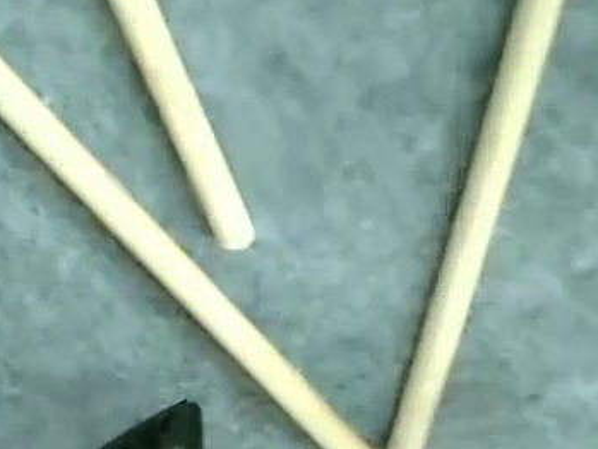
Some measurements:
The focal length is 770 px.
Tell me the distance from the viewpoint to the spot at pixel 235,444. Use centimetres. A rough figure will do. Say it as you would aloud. Fourteen centimetres.
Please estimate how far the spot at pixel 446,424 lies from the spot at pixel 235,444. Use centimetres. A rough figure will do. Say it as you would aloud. Four centimetres.
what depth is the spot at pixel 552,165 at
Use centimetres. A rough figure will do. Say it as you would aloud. Thirteen centimetres.
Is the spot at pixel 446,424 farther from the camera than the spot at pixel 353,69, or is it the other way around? The spot at pixel 446,424.
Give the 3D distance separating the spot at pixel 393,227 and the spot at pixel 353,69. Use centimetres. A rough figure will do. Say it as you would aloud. Three centimetres.
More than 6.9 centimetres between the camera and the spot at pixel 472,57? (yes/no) Yes.
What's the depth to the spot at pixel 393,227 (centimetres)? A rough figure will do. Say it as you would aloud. Thirteen centimetres.
